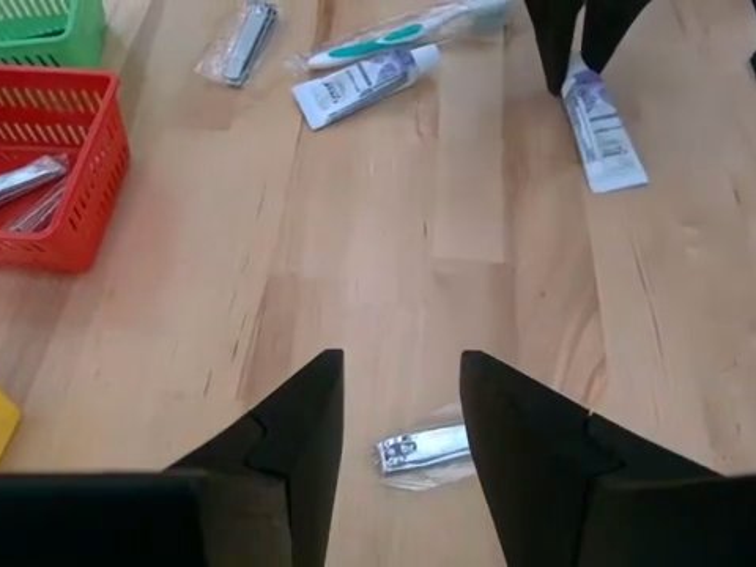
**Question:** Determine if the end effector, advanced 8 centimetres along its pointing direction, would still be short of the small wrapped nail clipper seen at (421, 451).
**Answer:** Yes

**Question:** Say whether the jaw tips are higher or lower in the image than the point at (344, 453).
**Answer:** Higher

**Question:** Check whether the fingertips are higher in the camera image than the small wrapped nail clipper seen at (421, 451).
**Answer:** Yes

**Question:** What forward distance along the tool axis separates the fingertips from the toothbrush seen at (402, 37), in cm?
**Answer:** ~30.8 centimetres

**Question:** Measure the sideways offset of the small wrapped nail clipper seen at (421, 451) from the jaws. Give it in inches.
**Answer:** 0.7 inches right

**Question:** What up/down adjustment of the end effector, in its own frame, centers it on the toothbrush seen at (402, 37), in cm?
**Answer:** 10.0 centimetres up

